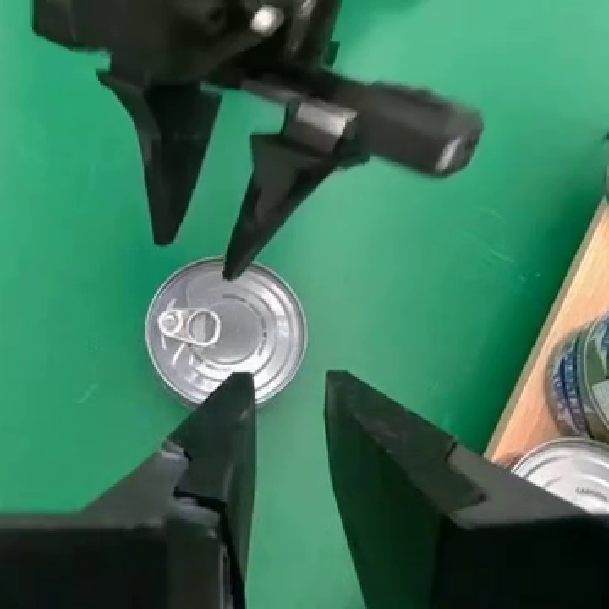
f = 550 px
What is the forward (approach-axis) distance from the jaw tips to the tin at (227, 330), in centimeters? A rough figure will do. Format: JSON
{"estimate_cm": 17}

